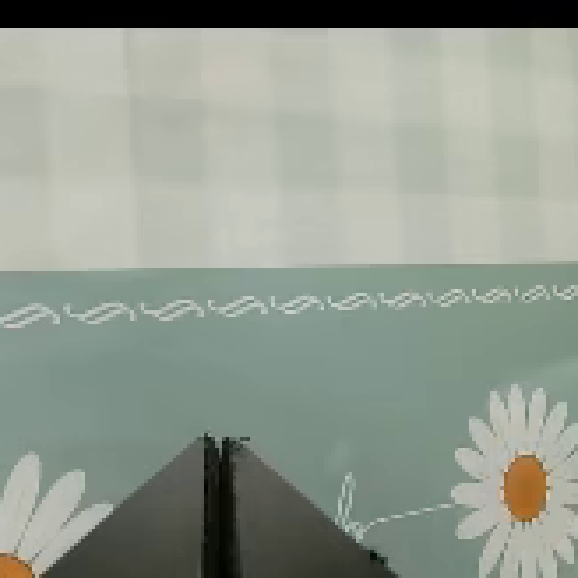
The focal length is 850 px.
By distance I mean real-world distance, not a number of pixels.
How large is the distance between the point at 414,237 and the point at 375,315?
5.1cm

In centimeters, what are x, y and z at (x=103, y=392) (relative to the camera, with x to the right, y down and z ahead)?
(-7.8, 4.4, 35.1)

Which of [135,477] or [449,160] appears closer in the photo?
[135,477]

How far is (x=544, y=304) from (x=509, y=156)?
9.1 cm

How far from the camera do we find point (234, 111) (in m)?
0.403

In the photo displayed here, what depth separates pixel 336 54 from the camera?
1.451 ft

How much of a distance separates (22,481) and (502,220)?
0.311m

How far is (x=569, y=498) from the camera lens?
0.515 meters

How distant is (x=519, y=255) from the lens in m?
0.509

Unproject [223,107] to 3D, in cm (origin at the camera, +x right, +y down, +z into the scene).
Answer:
(-3.1, -8.5, 39.9)

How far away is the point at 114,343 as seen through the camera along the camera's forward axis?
35.7cm

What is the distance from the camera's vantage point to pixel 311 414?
0.412 meters

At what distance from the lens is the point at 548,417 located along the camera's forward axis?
20.15 inches

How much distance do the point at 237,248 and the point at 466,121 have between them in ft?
0.567

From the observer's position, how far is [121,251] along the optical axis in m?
0.363

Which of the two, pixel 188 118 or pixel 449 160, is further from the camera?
pixel 449 160

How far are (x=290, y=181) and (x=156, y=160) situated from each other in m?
0.073

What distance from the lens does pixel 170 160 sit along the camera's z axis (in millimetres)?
381

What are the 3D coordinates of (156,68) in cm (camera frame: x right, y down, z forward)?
(-5.9, -9.8, 38.1)

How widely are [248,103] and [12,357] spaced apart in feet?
0.544

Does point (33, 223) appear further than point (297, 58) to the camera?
No
